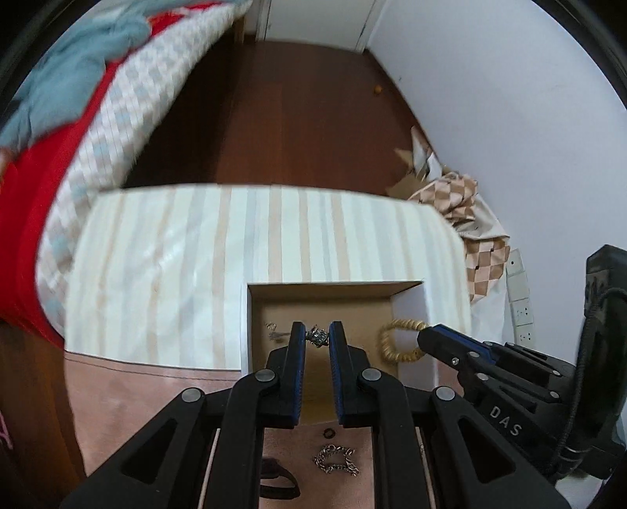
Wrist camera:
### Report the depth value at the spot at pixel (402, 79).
112.9 centimetres

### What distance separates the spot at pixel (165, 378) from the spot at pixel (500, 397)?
28.7 centimetres

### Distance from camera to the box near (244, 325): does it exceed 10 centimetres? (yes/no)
Yes

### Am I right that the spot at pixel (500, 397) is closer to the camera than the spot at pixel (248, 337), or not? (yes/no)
Yes

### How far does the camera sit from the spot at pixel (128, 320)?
21.1 centimetres

